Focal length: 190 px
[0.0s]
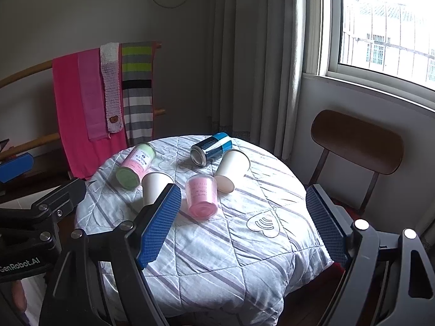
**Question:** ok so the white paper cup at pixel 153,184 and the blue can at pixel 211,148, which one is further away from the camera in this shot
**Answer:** The blue can.

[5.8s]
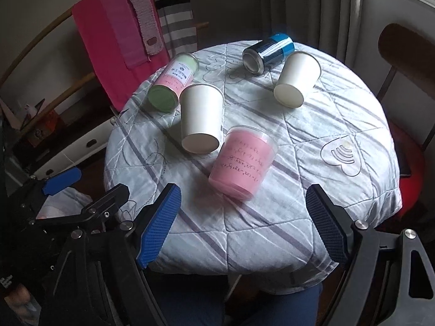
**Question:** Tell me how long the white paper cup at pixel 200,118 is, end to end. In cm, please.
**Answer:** About 10.3 centimetres, I think.

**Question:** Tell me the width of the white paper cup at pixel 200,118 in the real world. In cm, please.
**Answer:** Maybe 6.0 centimetres.

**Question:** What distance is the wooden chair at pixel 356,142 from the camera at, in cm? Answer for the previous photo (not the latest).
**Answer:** I'd estimate 69.4 centimetres.

